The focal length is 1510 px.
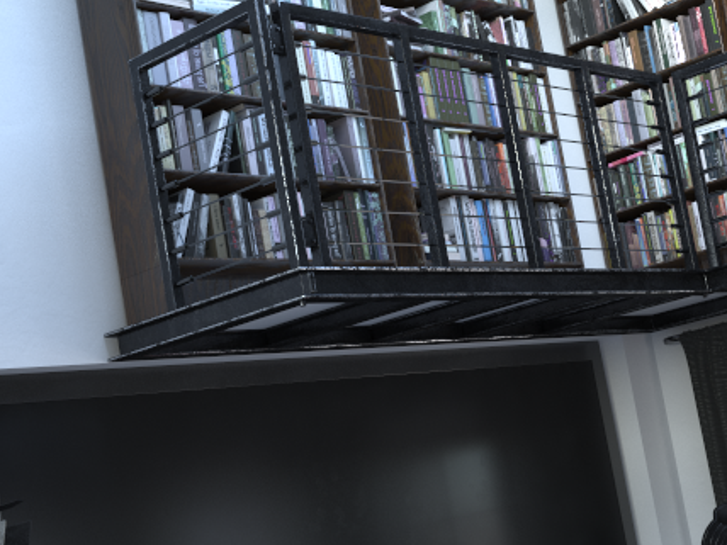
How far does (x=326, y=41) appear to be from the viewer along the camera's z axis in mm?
5761

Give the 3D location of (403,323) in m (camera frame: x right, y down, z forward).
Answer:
(0.15, 0.19, 5.72)

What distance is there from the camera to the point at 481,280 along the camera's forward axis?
500cm

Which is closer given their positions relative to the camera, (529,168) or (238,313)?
(238,313)

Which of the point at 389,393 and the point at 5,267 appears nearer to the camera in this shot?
the point at 5,267

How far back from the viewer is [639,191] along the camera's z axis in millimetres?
7011

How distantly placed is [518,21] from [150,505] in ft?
9.20

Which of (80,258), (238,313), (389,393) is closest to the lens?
(238,313)

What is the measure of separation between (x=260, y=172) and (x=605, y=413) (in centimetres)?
250

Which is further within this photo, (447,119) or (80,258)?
(447,119)

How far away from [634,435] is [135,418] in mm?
2784

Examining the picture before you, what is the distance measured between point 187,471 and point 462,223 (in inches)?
60.7

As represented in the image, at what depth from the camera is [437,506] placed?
611 centimetres

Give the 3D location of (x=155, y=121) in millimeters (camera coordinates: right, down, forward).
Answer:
(-651, -477, 4903)

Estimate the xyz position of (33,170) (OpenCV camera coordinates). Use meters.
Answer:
(-1.05, -0.32, 5.01)

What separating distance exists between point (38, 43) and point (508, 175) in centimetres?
209

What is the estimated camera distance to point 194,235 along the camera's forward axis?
16.6 feet

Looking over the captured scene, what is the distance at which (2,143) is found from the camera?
4.95 meters

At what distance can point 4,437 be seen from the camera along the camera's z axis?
484 centimetres

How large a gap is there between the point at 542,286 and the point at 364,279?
88 cm

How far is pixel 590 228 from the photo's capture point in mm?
7130

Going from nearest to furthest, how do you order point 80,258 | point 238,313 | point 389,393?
point 238,313, point 80,258, point 389,393

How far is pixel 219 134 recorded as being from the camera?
5.26m
